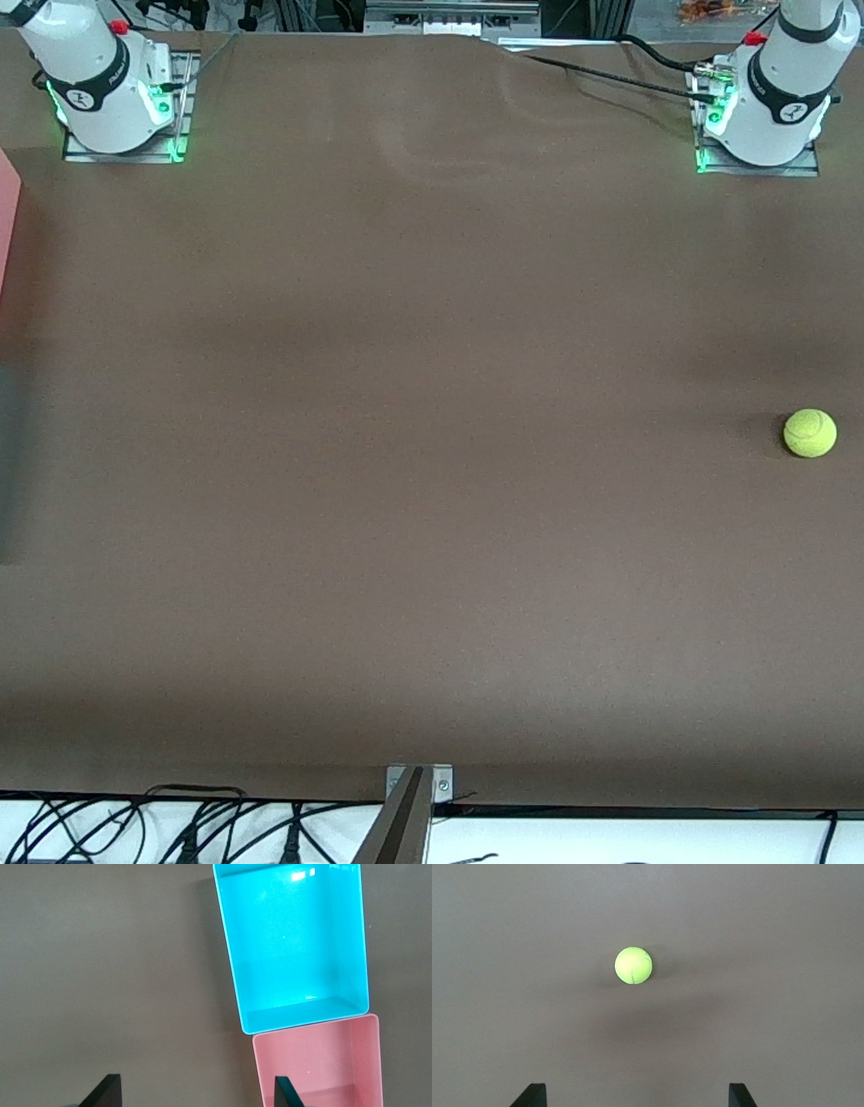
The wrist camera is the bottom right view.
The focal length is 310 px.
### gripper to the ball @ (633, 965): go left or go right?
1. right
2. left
2. left

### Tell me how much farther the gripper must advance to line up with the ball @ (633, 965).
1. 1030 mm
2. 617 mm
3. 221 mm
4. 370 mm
4. 370 mm

